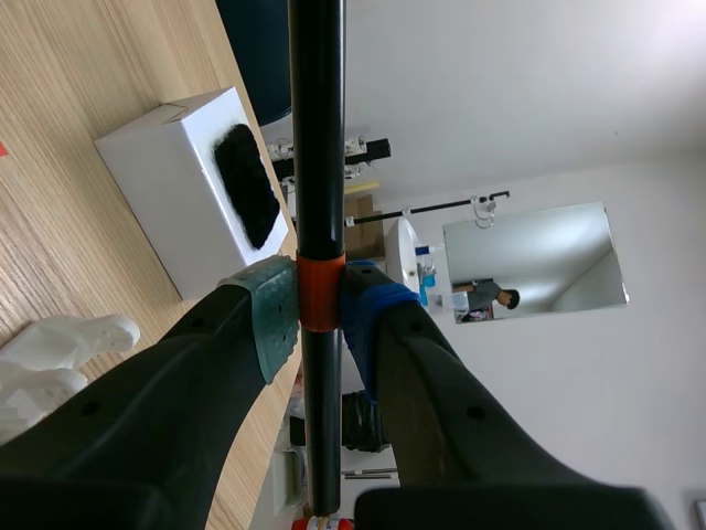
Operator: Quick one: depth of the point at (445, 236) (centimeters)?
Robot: 268.7cm from the camera.
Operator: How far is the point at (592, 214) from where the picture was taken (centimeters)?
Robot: It's 251.0cm away.
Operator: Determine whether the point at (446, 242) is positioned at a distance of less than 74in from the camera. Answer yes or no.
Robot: No.
